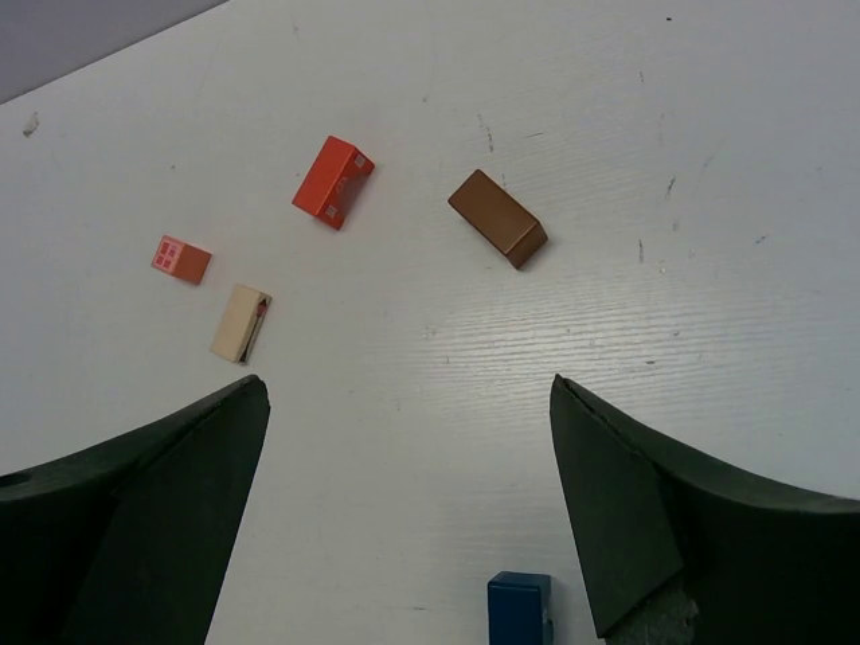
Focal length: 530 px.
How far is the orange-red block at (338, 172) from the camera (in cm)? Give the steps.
Real span ≈ 5.9 cm
Endpoints: (314, 217), (354, 146)
Span in the image = √((354 − 314)² + (217 − 146)²) = 81 px
Distance from the camera = focal length × real span ÷ span in the image = 530 × 5.9 ÷ 81 = 38.6 cm
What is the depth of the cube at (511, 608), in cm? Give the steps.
Real span ≈ 3.3 cm
Endpoints: (488, 608), (548, 608)
Span in the image = 548 − 488 = 60 px
Distance from the camera = focal length × real span ÷ span in the image = 530 × 3.3 ÷ 60 = 29.1 cm
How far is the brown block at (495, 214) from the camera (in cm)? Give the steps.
Real span ≈ 6.3 cm
Endpoints: (464, 184), (535, 252)
Span in the image = √((535 − 464)² + (252 − 184)²) = 98 px
Distance from the camera = focal length × real span ÷ span in the image = 530 × 6.3 ÷ 98 = 34.1 cm
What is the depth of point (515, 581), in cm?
29.2
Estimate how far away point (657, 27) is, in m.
0.340
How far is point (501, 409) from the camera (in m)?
0.335
